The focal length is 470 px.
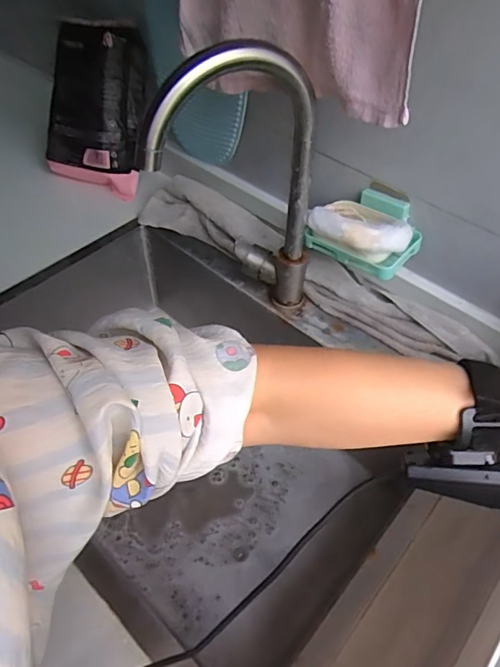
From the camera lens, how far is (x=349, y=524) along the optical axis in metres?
0.622

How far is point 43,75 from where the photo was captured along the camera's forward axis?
992mm

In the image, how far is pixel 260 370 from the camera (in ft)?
0.929

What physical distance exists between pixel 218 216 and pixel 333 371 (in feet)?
1.591

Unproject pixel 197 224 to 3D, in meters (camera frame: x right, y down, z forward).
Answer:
(-0.085, -0.174, 0.758)

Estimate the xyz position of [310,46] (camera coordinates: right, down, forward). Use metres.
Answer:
(0.054, -0.257, 0.425)

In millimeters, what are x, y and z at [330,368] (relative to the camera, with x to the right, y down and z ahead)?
(49, 22, 292)

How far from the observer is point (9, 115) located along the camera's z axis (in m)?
1.118

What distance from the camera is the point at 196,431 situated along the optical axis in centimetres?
24.2

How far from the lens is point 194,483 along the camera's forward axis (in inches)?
26.42

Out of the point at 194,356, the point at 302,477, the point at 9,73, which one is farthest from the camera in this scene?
the point at 9,73

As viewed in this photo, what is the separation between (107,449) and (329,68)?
0.384m

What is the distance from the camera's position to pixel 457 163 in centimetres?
51.8

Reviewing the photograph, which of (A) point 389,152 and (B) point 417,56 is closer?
(B) point 417,56

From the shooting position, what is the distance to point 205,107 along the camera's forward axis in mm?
671

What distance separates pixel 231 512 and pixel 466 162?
1.728 ft

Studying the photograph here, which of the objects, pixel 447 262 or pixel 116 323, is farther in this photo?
pixel 447 262

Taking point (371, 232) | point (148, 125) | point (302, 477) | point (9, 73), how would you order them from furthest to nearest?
point (9, 73) > point (302, 477) > point (371, 232) > point (148, 125)

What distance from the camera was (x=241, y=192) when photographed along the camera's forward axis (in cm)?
74.7

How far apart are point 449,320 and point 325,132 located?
0.278m

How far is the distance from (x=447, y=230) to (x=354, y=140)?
0.156m

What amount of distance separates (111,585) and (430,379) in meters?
0.335

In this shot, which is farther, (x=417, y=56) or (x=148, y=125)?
(x=417, y=56)
